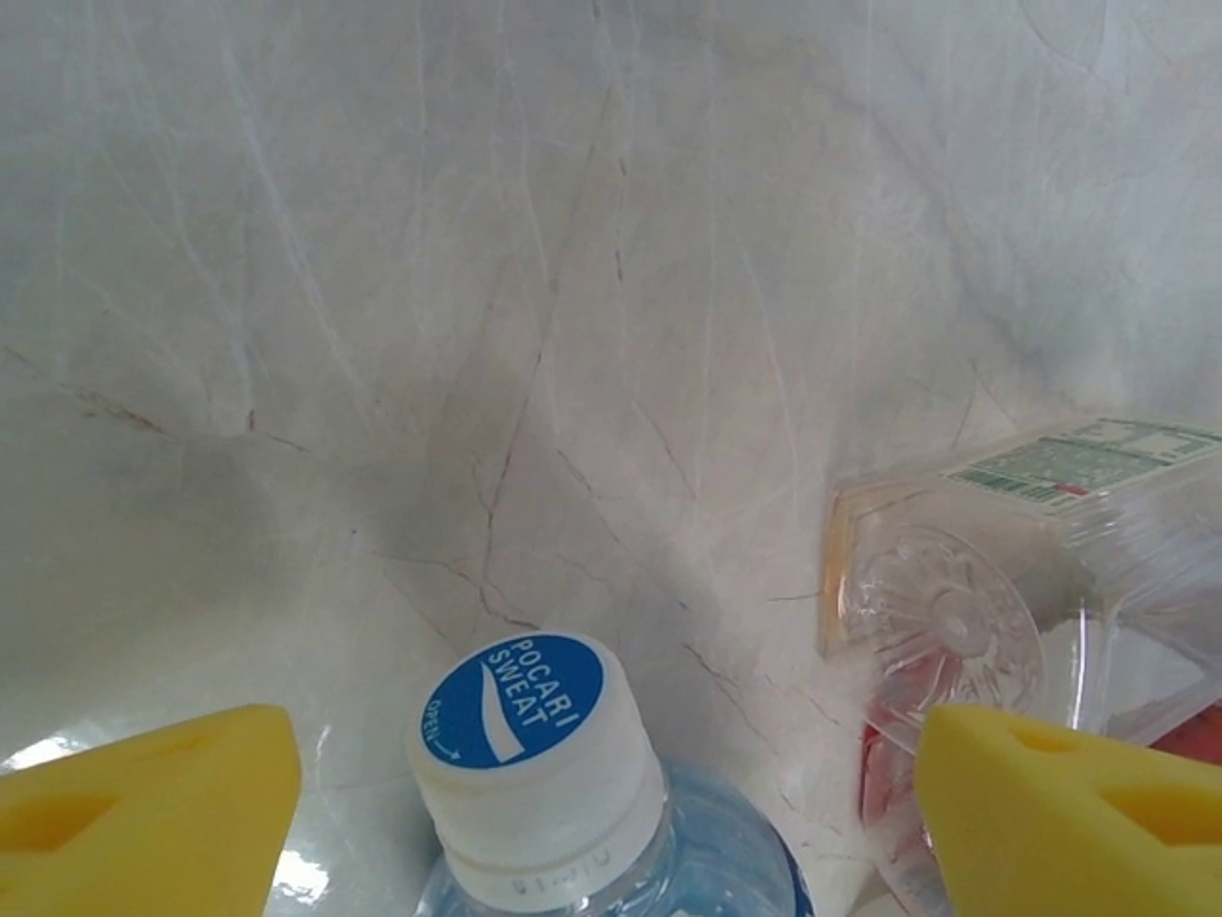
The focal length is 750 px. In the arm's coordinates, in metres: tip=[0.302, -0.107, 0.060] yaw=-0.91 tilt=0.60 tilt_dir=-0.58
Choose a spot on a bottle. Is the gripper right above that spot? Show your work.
Bottle: at (545, 784)
Where the gripper would land: (606, 744)
Offset right in the picture: about -0.009 m
Offset up in the picture: about 0.000 m
Picture right, in the arm's axes = (cos(yaw), sin(yaw)) = (cos(-0.91), sin(-0.91)) = (0.614, -0.790)
Picture up, in the arm's axes = (-sin(yaw), cos(yaw)) = (0.790, 0.614)
Move = offset right * picture right + offset up * picture up = -0.009 * (0.614, -0.790) + 0.000 * (0.790, 0.614) = (-0.006, 0.007) m
Target = tip + move = (0.302, -0.107) + (-0.006, 0.007) = (0.296, -0.100) m
Distance to move = sqrt((-0.006)^2 + 0.007^2) = 0.009 m
Lined up (within 0.02 m)? 0.009 < 0.02, so yes
